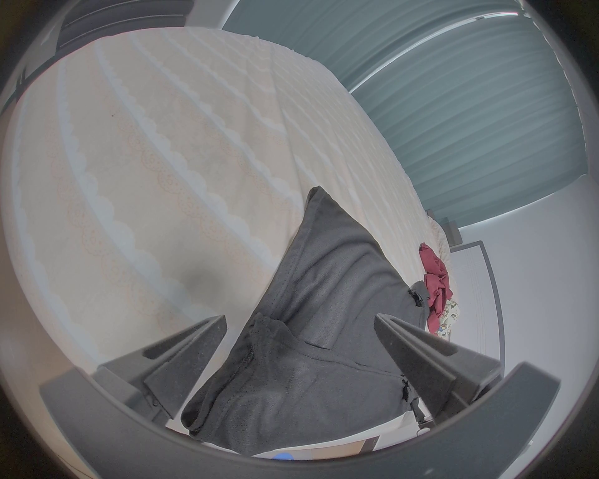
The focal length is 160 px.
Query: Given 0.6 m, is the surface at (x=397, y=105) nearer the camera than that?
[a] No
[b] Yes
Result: a
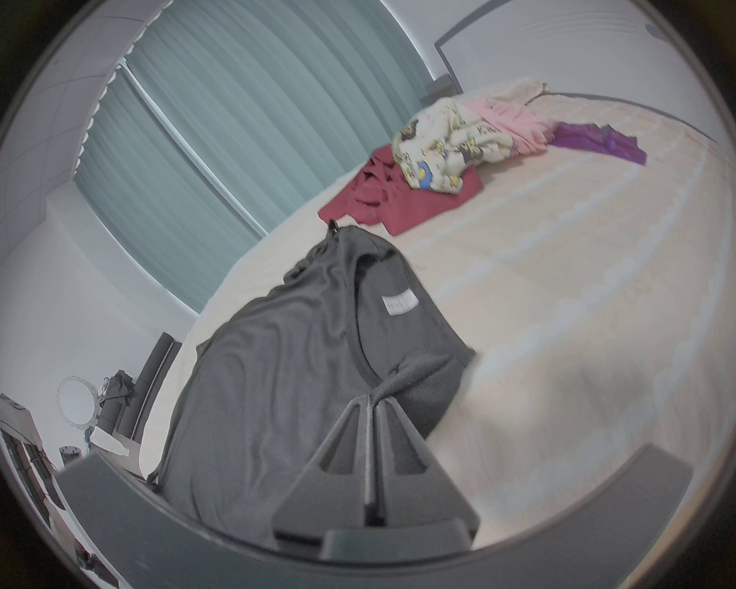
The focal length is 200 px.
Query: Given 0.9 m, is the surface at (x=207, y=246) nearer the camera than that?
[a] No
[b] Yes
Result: a
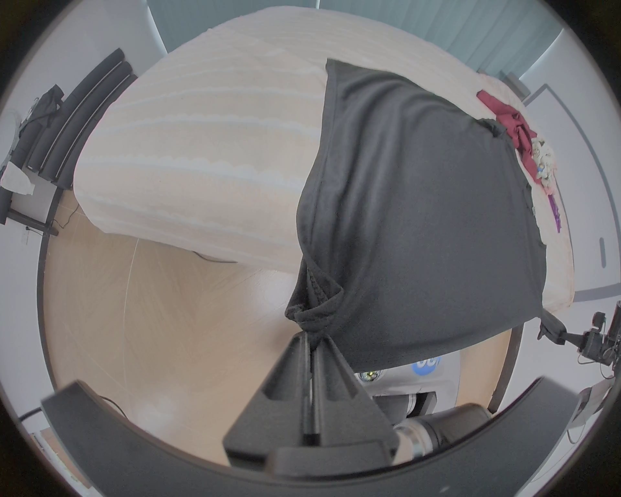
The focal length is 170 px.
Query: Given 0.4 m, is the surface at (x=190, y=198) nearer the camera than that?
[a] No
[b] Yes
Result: b
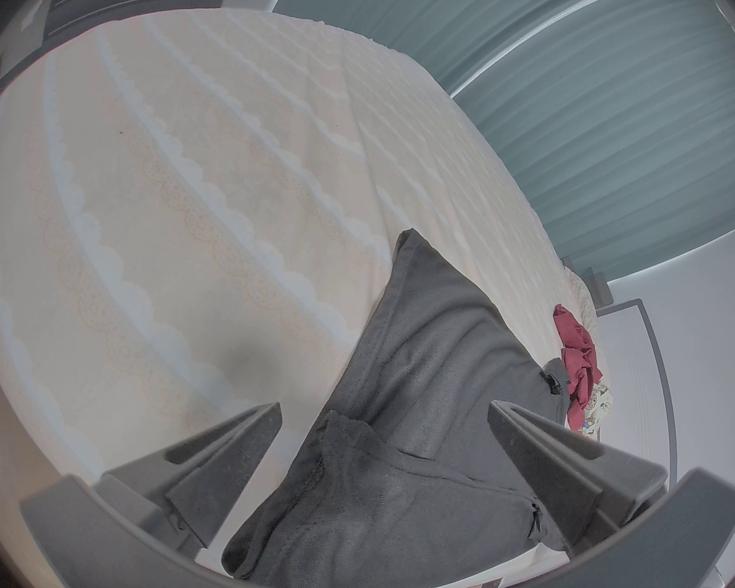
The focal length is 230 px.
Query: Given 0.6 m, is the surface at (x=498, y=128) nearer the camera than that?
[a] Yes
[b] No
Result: b
